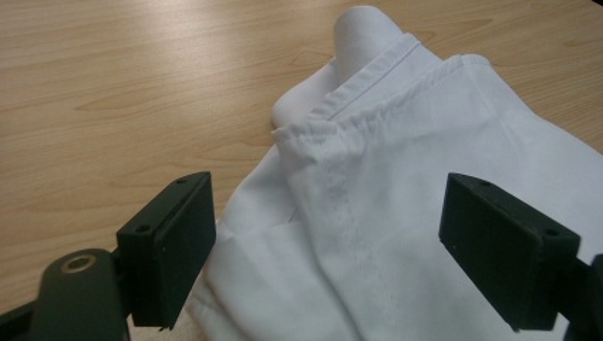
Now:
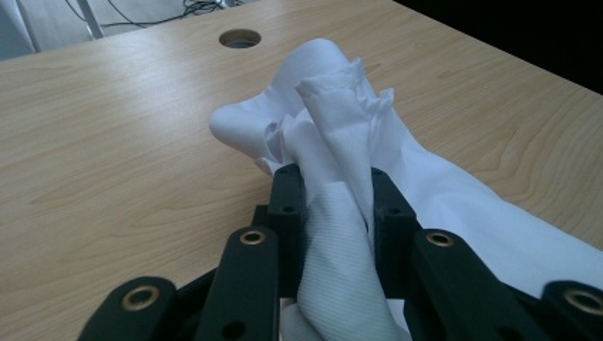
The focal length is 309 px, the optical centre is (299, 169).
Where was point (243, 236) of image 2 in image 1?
on the gripper
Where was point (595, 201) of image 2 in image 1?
out of view
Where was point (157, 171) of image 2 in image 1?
[229, 96]
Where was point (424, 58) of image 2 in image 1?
[545, 21]
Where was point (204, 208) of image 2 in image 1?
hidden
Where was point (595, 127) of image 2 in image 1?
out of view
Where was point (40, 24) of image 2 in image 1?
out of view
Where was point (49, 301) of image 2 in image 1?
[94, 232]
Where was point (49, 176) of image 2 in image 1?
[98, 82]
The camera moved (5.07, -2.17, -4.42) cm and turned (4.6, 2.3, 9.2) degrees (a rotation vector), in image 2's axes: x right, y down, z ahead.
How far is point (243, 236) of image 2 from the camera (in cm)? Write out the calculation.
Same point in image 1: it moves with the camera, so can't triangulate
Depth ≈ 7.0 cm
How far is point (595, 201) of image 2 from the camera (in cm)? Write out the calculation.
Same point in image 1: out of view, so can't triangulate
Depth ≈ 22.2 cm
